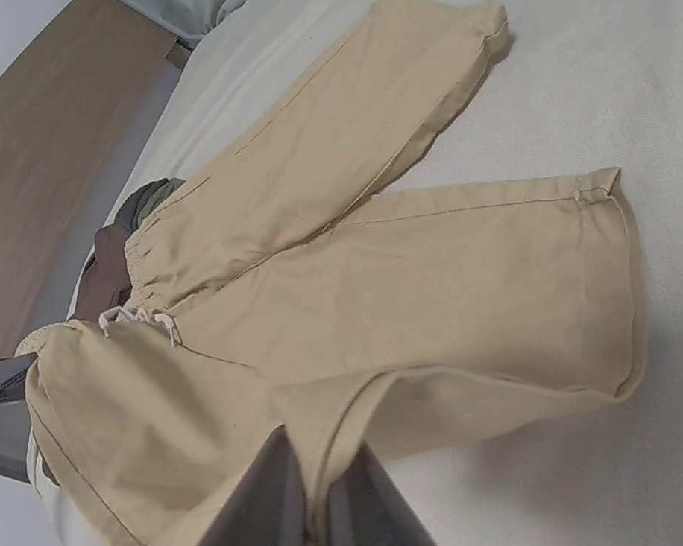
> Now find how far the spot at <619, 181> is from the spot at <132, 385>. [centimetres]
33.3 centimetres
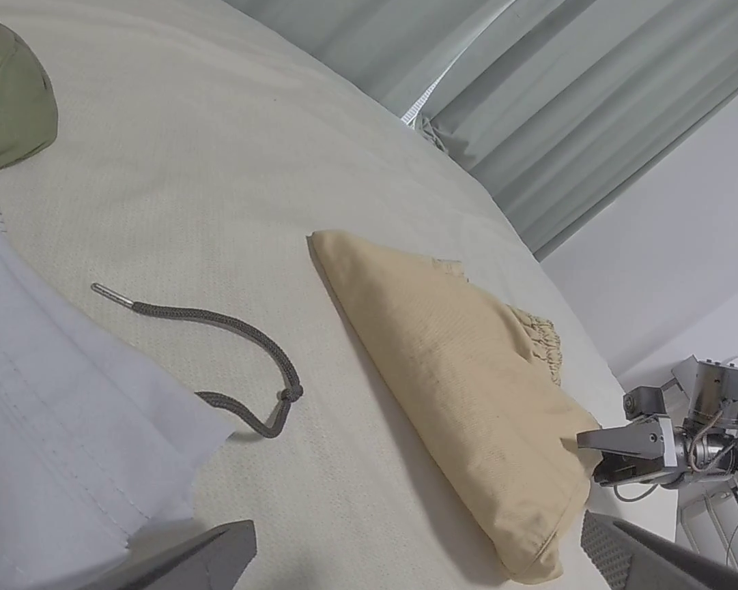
> Now find how far the spot at <459, 22> is from the spot at <185, 525>. [centimetres]
138.8 centimetres
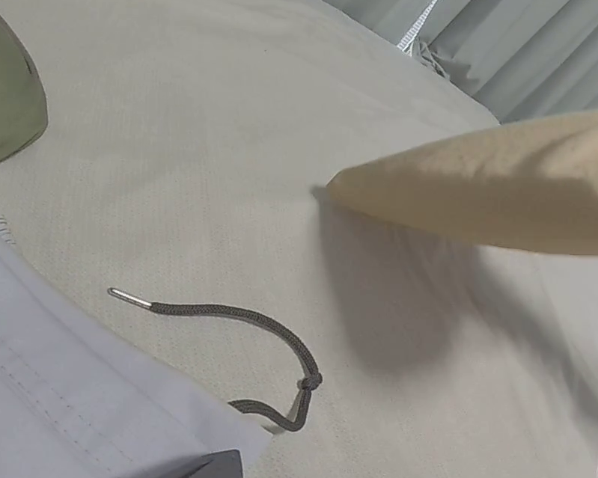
> Now find how far the spot at <420, 440> is from the spot at <363, 283>. [centimetres]
10.9 centimetres
